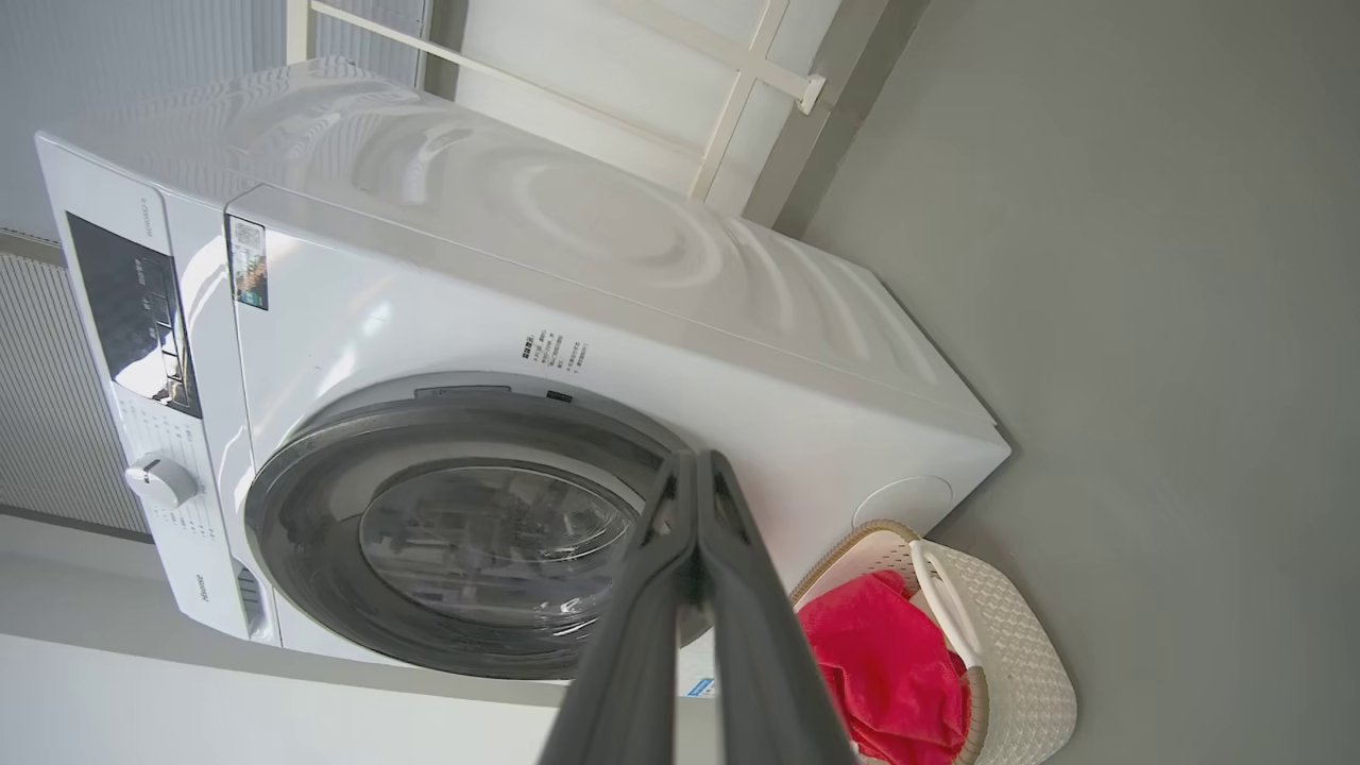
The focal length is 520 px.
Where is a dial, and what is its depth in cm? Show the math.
Pixel: (159, 480)
Edges: (135, 461), (186, 501)
Span in pixels = √((186 − 135)² + (501 − 461)²) = 65 px
Actual span ≈ 5.8 cm
Distance = focal length × actual span / span in pixels = 520 × 5.8 / 65 = 46.4 cm
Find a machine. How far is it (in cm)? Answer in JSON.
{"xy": [636, 275], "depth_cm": 50.2}
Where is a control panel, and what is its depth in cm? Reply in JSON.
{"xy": [133, 308], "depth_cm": 39.2}
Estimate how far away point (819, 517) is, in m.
0.572
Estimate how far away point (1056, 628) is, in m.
0.475
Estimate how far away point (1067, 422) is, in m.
0.513
